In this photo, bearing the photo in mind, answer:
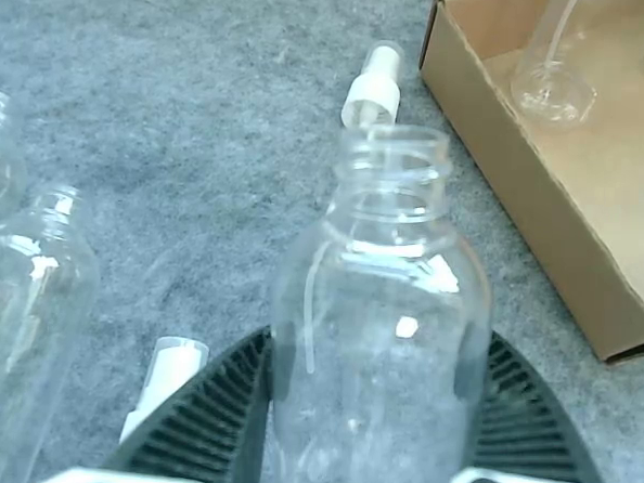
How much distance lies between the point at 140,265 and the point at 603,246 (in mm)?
161

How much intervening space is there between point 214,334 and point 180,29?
0.516 feet

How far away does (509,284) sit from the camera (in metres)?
0.185

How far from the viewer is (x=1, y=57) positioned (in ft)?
0.775

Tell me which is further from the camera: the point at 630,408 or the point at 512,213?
the point at 512,213

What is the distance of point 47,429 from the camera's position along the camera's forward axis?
0.163 meters

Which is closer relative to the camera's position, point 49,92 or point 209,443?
point 209,443

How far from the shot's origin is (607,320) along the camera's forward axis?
158mm

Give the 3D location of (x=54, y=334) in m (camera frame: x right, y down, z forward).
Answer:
(-0.094, 0.033, 0.177)

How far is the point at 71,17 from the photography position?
0.815ft

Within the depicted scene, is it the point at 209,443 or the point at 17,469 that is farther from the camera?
the point at 17,469

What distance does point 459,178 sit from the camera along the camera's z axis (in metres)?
0.207

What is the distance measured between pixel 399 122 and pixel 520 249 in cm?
7.7

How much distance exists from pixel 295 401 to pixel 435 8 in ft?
0.535

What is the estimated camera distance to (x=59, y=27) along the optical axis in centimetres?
24.5

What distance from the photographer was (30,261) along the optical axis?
0.157 metres

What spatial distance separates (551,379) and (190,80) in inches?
7.77

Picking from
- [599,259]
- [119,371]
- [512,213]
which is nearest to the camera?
[599,259]

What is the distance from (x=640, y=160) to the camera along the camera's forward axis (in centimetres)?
20.9

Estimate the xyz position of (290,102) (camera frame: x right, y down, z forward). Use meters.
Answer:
(-0.015, -0.064, 0.225)

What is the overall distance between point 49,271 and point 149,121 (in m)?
0.087

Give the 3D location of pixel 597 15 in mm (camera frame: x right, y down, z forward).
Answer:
(136, -111, 236)

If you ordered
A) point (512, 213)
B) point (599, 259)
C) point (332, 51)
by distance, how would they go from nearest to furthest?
point (599, 259) < point (512, 213) < point (332, 51)
